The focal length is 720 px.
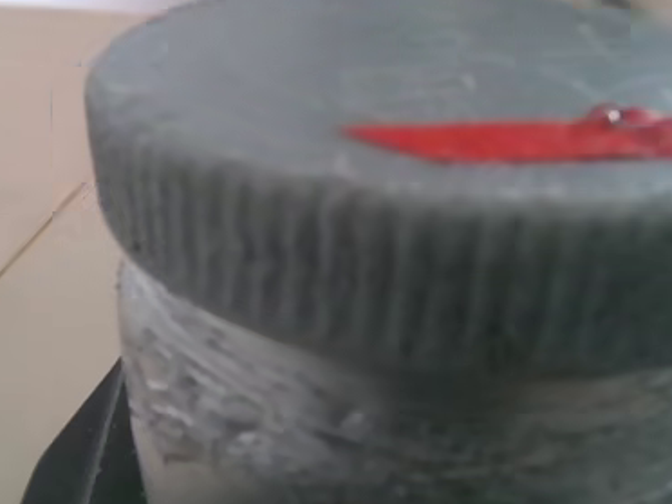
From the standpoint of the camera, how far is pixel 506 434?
0.180 feet

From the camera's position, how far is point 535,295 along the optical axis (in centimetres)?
4.8

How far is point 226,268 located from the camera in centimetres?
5.1

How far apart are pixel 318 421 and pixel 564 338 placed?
0.063ft

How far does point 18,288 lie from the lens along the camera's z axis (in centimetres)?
32.5

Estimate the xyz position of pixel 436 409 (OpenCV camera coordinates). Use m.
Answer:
(0.007, 0.012, 0.053)

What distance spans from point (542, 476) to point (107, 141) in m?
0.04

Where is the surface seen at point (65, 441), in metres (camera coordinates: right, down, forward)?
(-0.027, 0.019, 0.068)

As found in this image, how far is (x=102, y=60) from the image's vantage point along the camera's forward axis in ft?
0.19

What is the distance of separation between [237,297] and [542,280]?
21 millimetres

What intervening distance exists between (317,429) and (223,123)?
0.02 meters

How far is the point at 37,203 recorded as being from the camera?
38.6 centimetres

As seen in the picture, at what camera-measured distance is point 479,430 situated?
0.05 metres

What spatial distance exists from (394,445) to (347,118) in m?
0.03

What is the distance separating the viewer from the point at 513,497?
57mm

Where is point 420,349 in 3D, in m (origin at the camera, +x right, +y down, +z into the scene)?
(0.006, 0.007, 0.050)

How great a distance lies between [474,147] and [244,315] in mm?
20

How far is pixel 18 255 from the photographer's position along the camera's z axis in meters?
0.35
